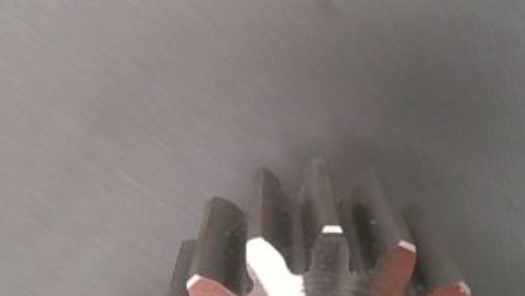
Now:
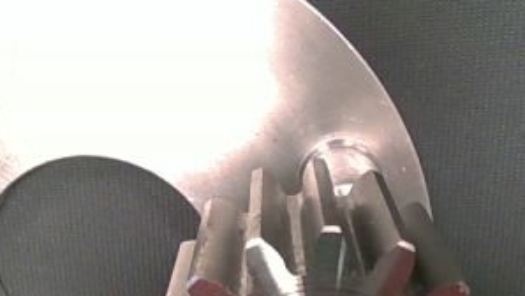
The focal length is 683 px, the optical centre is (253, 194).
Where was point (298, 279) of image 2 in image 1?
moved
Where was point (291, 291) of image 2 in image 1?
moved
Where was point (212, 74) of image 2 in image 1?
out of view
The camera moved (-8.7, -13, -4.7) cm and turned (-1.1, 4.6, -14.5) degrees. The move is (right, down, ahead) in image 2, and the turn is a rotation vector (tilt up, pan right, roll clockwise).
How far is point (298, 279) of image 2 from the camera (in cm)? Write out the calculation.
In image 1: it moved, so can't triangulate
Depth ≈ 7.7 cm
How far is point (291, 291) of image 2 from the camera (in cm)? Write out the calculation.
In image 1: it moved, so can't triangulate
Depth ≈ 7.7 cm
